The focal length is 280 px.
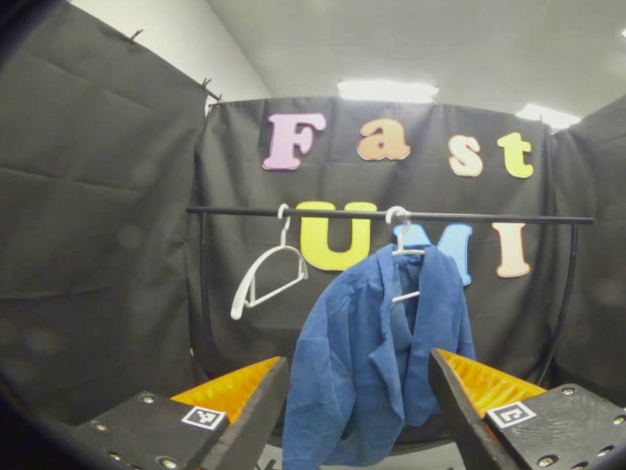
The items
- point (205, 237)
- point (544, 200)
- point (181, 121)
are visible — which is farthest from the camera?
point (181, 121)

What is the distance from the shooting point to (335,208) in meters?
1.179

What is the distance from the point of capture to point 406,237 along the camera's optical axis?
1135 mm

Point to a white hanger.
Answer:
(402, 250)

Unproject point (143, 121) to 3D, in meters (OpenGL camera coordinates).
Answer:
(-0.794, 0.546, -0.936)

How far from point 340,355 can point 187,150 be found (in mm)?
1254

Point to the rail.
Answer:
(492, 218)

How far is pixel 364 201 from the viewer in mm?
1165

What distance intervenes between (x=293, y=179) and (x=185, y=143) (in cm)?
61.5

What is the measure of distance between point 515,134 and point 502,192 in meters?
0.343

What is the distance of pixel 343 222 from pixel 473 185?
2.029 ft

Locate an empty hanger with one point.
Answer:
[268,271]

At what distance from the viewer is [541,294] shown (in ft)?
3.152

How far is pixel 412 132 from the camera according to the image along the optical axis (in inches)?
44.41

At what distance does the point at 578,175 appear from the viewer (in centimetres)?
74.8

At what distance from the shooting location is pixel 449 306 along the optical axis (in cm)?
51.8

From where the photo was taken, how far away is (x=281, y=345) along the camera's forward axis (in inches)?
43.89

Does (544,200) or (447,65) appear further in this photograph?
(447,65)

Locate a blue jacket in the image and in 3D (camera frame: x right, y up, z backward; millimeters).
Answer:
(374, 360), at (88, -227, -377)

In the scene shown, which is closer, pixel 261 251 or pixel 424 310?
pixel 424 310

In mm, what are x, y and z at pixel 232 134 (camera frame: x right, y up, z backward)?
(-434, 573, -1261)
